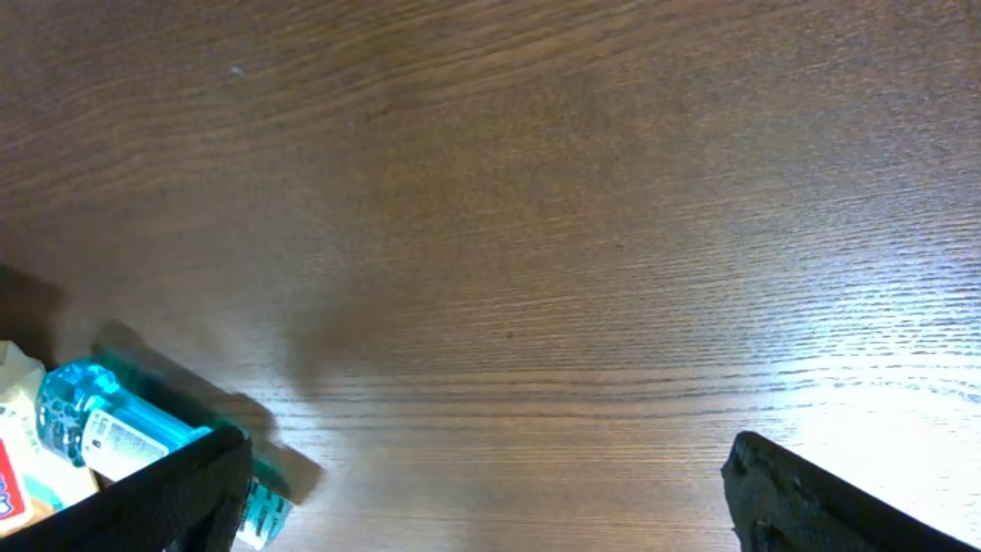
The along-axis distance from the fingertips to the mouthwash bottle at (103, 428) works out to 168 mm.
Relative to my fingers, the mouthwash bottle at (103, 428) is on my left.
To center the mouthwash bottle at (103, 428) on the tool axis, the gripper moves 242 mm left and 145 mm down.
